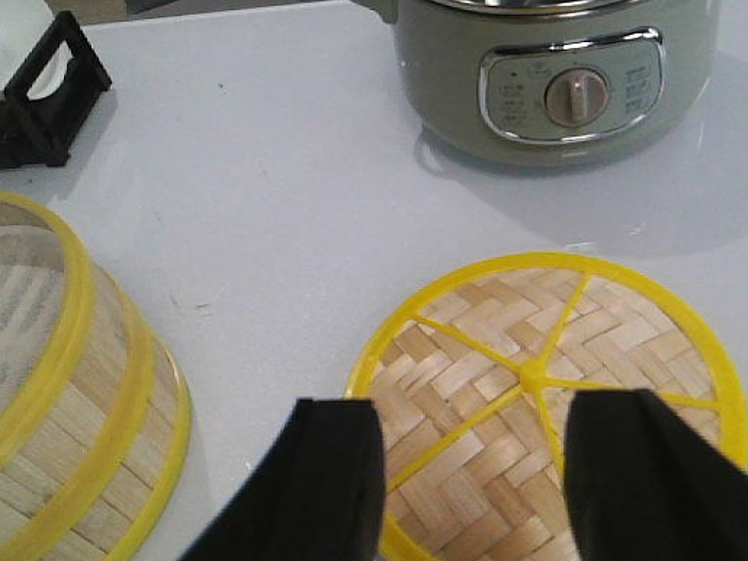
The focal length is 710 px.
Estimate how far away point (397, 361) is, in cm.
42.3
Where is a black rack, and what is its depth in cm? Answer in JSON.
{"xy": [37, 130], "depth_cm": 58.6}
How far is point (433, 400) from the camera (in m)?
0.392
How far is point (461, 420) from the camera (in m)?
0.379
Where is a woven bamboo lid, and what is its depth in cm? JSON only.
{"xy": [472, 371], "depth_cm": 39.7}
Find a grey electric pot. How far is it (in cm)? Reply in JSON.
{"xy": [557, 39], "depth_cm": 44.1}
